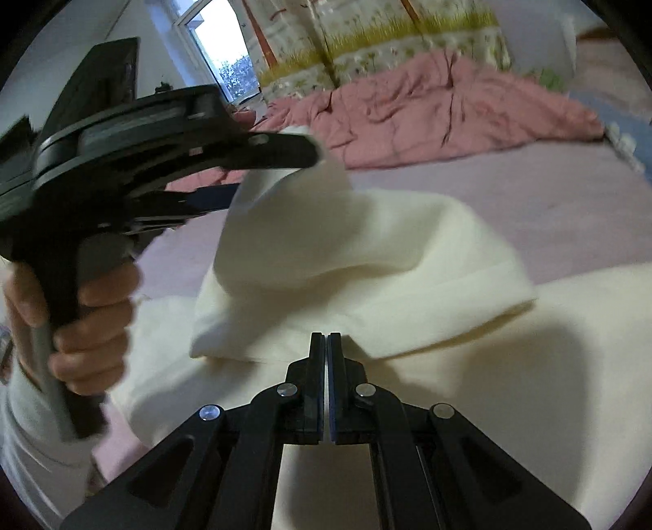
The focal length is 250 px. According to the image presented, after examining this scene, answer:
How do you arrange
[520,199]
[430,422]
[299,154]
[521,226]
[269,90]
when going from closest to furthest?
[430,422], [299,154], [521,226], [520,199], [269,90]

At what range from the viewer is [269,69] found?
87.3 cm

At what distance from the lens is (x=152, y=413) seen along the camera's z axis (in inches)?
6.28

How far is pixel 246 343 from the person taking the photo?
16.5 cm

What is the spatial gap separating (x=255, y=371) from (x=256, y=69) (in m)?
1.344

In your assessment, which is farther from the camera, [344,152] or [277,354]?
[344,152]

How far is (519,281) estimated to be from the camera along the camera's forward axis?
0.121 m

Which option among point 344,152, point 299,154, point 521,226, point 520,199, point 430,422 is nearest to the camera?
point 430,422

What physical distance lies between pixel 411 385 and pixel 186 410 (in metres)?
0.172

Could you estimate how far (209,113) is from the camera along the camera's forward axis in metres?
0.062

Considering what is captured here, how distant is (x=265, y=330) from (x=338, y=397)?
0.324 ft

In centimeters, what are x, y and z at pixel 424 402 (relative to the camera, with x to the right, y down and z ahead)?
(6.0, 7.7, 13.0)

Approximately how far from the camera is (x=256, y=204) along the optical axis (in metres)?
0.131

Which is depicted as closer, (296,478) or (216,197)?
(296,478)

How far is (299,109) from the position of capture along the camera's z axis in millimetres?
595

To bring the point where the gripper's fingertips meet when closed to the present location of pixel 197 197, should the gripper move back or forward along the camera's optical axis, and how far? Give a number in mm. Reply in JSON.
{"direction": "forward", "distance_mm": 22}

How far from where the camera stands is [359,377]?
0.088 meters

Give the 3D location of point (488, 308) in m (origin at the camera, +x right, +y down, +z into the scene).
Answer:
(0.096, 0.020, 0.124)

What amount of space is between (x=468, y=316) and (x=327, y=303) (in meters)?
0.088

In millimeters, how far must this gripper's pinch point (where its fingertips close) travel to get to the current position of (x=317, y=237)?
58

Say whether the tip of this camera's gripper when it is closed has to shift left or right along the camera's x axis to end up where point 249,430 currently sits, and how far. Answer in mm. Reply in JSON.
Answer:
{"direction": "left", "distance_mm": 22}

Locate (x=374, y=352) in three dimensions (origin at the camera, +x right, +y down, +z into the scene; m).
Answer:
(0.030, 0.047, 0.147)

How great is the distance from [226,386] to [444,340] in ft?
0.517

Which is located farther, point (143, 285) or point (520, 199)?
point (143, 285)

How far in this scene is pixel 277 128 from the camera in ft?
2.033

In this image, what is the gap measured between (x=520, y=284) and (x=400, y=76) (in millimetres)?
656

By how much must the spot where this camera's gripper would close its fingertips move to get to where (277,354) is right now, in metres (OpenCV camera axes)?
(-0.034, 0.017, 0.033)
